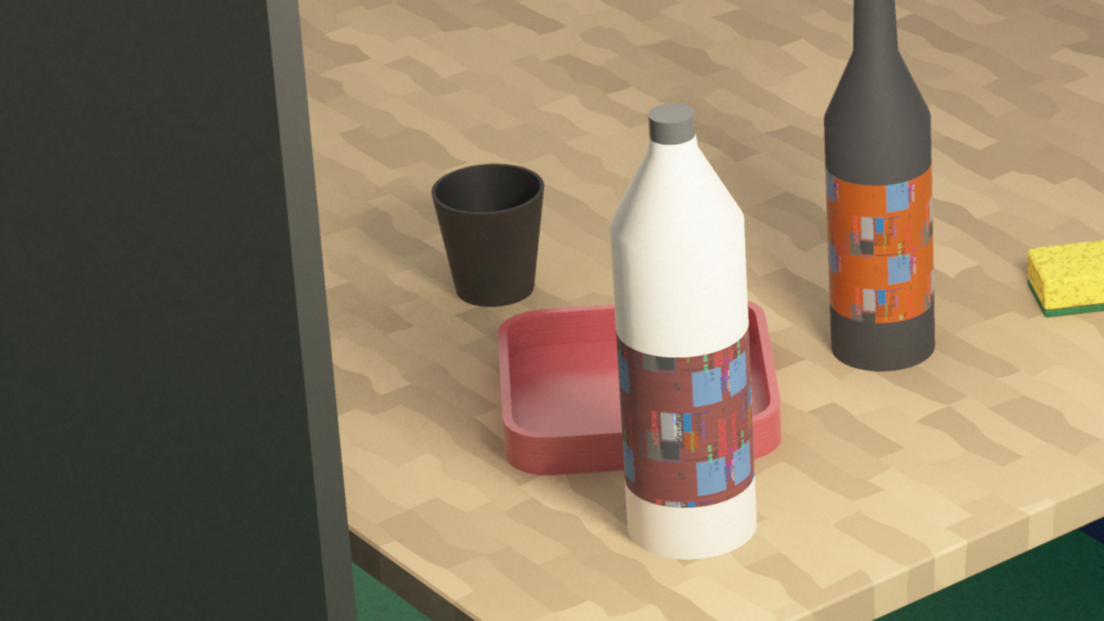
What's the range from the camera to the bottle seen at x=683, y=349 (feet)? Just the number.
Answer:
9.1
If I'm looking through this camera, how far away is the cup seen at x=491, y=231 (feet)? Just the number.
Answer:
10.3
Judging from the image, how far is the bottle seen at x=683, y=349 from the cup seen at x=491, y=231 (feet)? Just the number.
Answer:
1.3
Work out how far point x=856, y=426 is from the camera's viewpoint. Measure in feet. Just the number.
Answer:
9.8
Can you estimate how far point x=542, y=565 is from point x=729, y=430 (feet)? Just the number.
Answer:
0.5
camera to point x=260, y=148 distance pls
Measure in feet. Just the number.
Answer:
7.9
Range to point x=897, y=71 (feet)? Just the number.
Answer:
9.7
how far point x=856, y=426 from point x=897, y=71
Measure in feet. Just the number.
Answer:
0.8
